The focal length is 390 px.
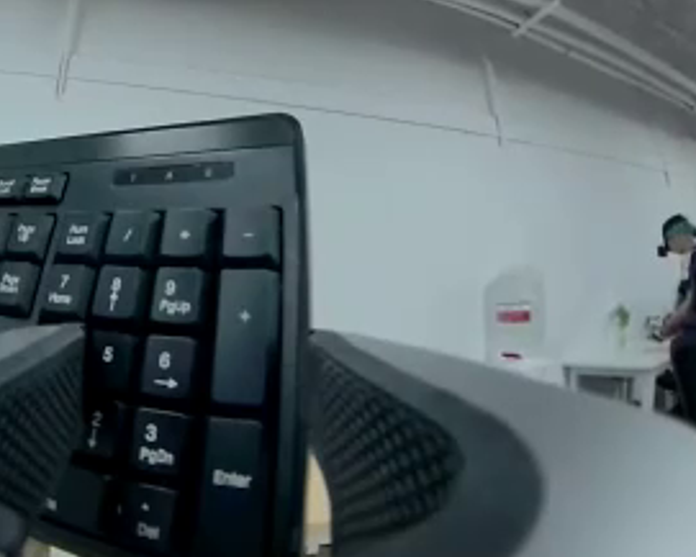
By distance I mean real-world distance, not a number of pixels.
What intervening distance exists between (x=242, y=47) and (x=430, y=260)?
1230mm

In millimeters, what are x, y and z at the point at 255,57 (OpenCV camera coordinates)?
(-364, -983, 1543)

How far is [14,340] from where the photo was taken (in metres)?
0.069

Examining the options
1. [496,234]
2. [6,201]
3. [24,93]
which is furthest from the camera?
[496,234]

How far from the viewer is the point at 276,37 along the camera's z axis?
1573 mm

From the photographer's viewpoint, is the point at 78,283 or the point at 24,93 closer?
the point at 78,283

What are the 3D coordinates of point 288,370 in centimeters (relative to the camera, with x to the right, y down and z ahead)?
(-1.4, 2.3, 10.2)

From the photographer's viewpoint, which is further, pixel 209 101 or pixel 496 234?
pixel 496 234

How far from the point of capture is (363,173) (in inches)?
56.88

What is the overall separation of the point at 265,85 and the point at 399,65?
24.20 inches

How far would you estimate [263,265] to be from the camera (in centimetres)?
10.5

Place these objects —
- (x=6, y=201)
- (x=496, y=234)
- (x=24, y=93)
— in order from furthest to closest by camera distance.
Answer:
(x=496, y=234), (x=24, y=93), (x=6, y=201)

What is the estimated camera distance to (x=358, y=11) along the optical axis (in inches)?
66.63

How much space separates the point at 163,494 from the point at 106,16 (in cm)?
193.6

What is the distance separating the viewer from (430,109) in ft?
5.346

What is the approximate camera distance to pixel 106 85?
127.2 centimetres

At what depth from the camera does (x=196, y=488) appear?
9.0cm

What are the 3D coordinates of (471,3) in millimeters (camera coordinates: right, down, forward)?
(731, -1284, 1738)

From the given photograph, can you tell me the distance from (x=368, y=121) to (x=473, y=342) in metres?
1.051

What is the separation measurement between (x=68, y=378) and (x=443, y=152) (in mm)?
1739

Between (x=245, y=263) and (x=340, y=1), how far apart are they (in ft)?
6.788

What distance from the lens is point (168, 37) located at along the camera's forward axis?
1.366 m

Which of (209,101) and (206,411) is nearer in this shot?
(206,411)
